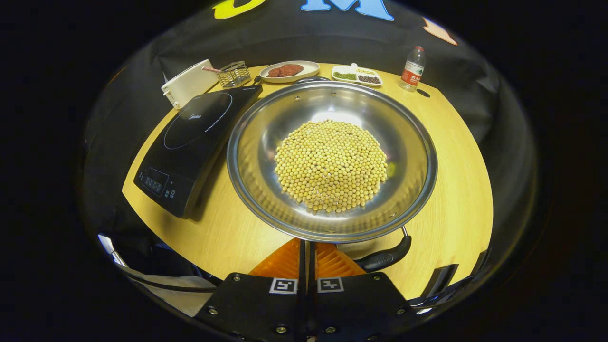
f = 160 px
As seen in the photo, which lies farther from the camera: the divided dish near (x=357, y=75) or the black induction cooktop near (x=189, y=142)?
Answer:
the divided dish
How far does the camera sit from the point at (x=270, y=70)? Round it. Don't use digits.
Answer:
forty-two centimetres
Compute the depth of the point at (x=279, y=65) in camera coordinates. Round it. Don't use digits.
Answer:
forty-three centimetres
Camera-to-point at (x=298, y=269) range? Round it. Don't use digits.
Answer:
nine centimetres
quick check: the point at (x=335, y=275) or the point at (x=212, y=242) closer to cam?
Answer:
the point at (x=335, y=275)
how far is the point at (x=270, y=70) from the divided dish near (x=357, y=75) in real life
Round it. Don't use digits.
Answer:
thirty-one centimetres
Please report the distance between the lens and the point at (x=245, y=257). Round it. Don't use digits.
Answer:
seventeen centimetres
